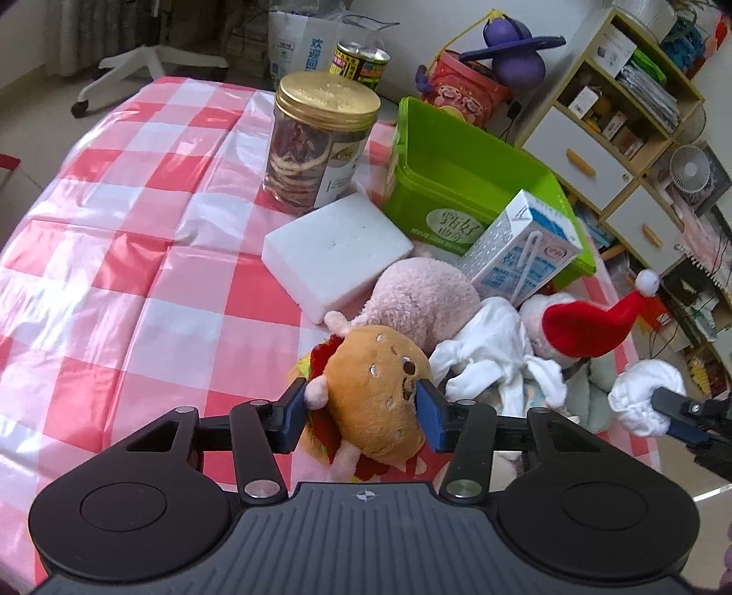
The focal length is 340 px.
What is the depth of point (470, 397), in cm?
19.7
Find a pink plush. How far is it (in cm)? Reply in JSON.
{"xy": [423, 298], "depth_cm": 20.6}
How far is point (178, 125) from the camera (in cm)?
30.4
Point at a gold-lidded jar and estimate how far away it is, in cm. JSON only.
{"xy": [326, 114], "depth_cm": 20.9}
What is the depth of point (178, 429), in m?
0.078
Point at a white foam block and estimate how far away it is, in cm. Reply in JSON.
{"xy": [331, 252], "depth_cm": 23.8}
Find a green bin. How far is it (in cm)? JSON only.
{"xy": [453, 176], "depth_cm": 42.0}
